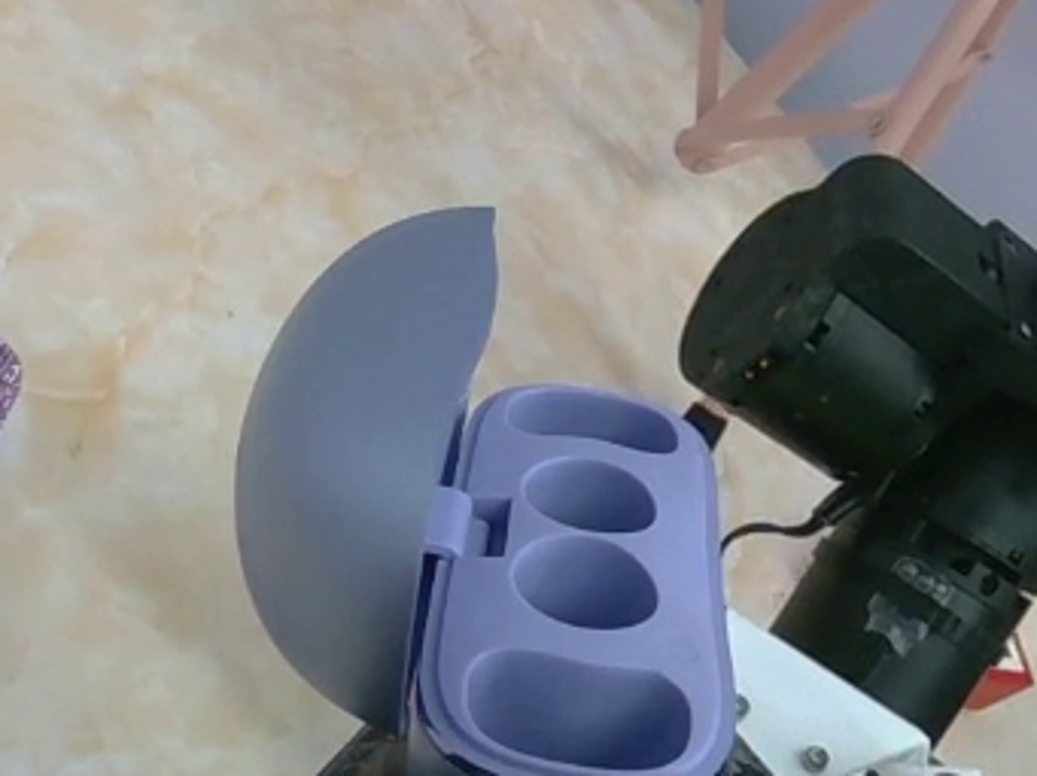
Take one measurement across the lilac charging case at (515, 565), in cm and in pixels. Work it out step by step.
Real span ≈ 4.7 cm
Endpoints: (325, 695), (700, 440)
Span in pixels = √((700 − 325)² + (695 − 440)²) = 453 px
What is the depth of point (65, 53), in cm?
46.6
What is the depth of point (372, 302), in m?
0.126
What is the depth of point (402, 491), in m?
0.122
